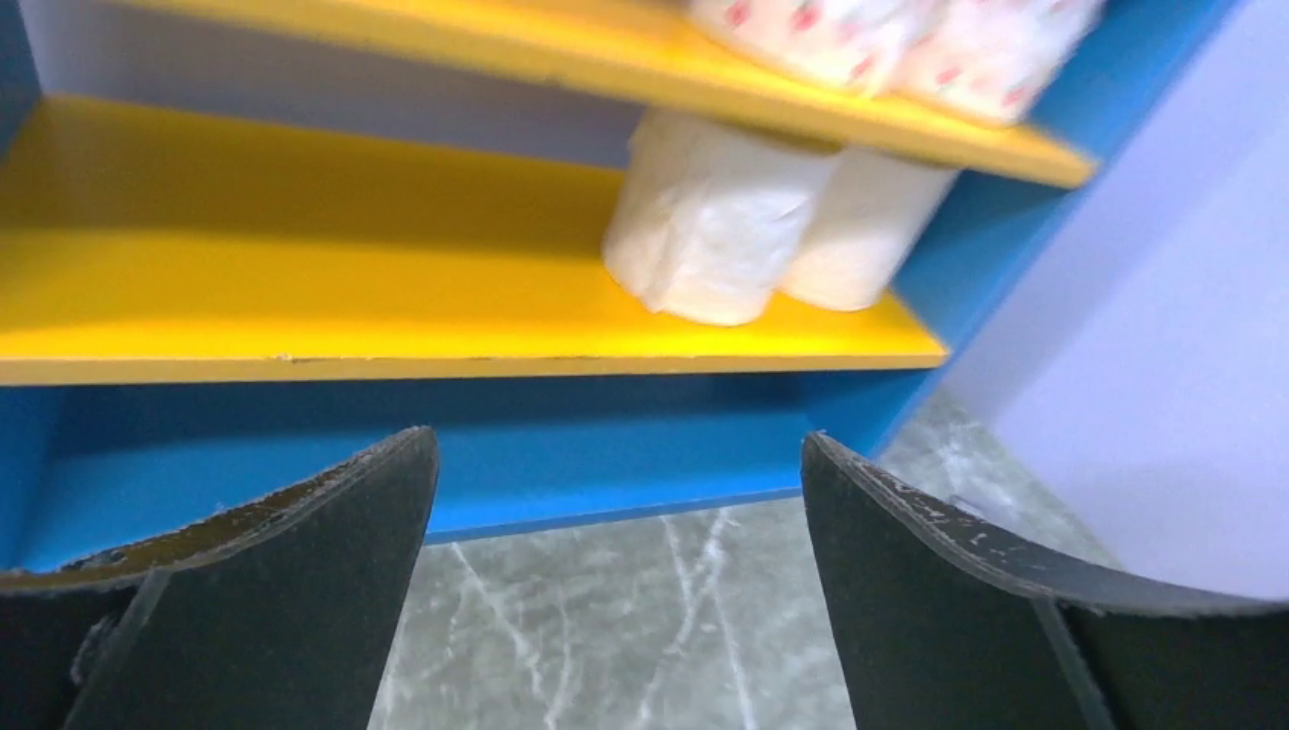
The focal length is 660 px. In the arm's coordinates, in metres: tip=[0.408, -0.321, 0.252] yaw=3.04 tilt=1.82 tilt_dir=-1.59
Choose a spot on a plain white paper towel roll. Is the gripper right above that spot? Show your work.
Plain white paper towel roll: at (722, 189)
Spot straight below the gripper: (532, 650)
Error right in the image ≈ 0.042 m
Error up in the image ≈ 0.186 m
Image right, in the arm's axes = (cos(yaw), sin(yaw)) = (cos(3.04), sin(3.04)) = (-0.995, 0.101)
Image up, in the arm's axes = (-sin(yaw), cos(yaw)) = (-0.101, -0.995)
Move = error right × image right + error up × image up = 0.042 × (-0.995, 0.101) + 0.186 × (-0.101, -0.995) = (-0.061, -0.181) m
New position = tip + move = (0.408, -0.321) + (-0.061, -0.181) = (0.347, -0.502) m
Length of the move = √((-0.061)² + (-0.181)²) = 0.191 m
Lined up (within 0.02 m)? 0.191 ≥ 0.02, so no
